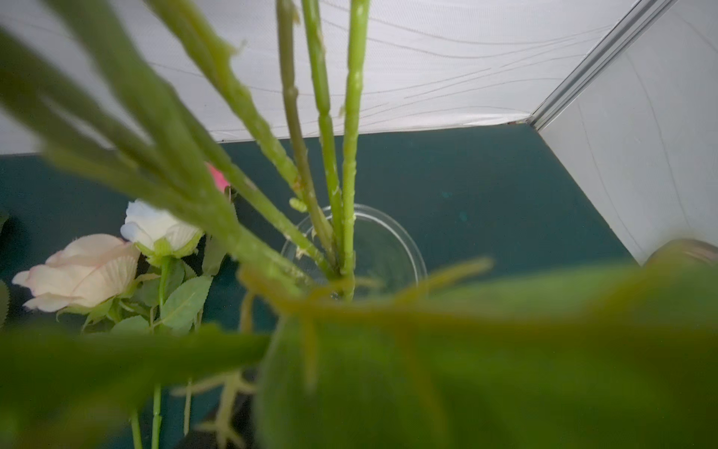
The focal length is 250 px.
Query: how much deeper in the frame is the spot at pixel x=479, y=30 than the spot at pixel x=186, y=266
Use mm. A rough figure will do.
Result: Around 91 mm
Query: how much deeper in the frame is the spot at pixel x=598, y=229 than the spot at pixel x=134, y=237
Use mm. A rough figure will do.
Result: Around 215 mm
Query: If I'm looking through this camera, how far away is the spot at pixel x=437, y=87 in mm? A rough figure will do.
Result: Around 412 mm
Query: I'm wondering how far the spot at pixel x=414, y=177 is from the spot at pixel x=134, y=237. Use mm. A rough figure will do.
Result: Around 357 mm
Query: how about the spot at pixel x=414, y=177, is it farther than 300 mm from the camera
Answer yes or no.
Result: Yes
